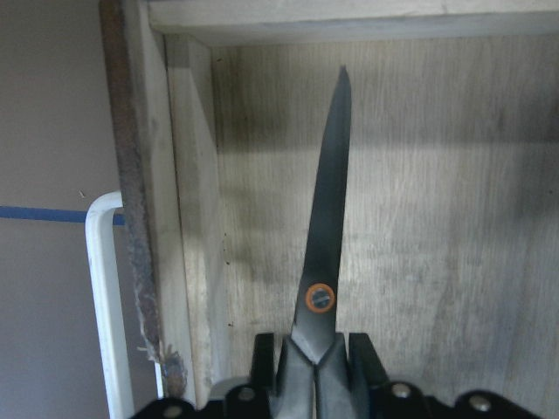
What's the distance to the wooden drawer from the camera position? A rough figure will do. roughly 21 cm
